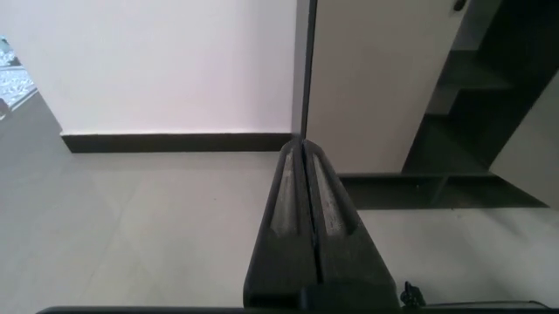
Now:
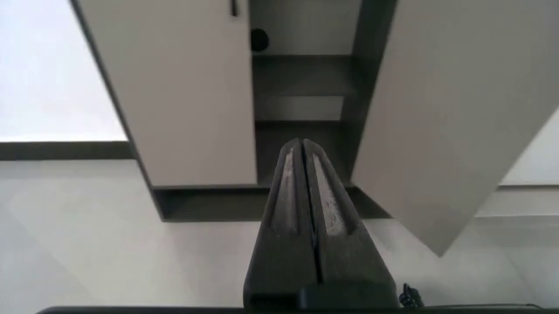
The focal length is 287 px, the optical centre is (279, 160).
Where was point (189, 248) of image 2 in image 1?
[179, 230]
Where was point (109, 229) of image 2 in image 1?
[106, 217]
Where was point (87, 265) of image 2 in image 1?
[87, 248]
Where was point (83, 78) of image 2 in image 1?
[79, 79]
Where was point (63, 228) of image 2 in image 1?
[64, 216]
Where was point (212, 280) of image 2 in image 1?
[201, 257]
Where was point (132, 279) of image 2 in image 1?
[127, 259]
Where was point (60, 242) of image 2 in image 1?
[62, 228]
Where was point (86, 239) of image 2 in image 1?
[85, 225]
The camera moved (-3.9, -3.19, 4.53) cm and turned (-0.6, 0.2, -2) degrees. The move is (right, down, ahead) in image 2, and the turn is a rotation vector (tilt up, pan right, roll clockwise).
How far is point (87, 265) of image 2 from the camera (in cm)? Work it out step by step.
In image 1: (87, 248)
Lens distortion: small
Without the rotation = (87, 248) rotated by (0.6, -0.2, 2) degrees = (83, 238)
Shift in y = 238 - 265 = -27 px
Pixels from centre = 238 - 160 = 78 px
Depth = (focal length * move down - pixels from centre * move ahead) / shift = (287 * (-3.19) - 78 * 4.53) / (-27) = (-915.53 - 353.34) / (-27) = -1268.87 / (-27) = 47.0 cm
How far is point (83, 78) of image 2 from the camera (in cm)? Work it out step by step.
In image 1: (79, 79)
Lens distortion: small
Without the rotation = (79, 79) rotated by (0.6, -0.2, 2) degrees = (80, 69)
Shift in y = 69 - 78 = -9 px, too small to triangulate
Estimated depth: about 54.9 cm
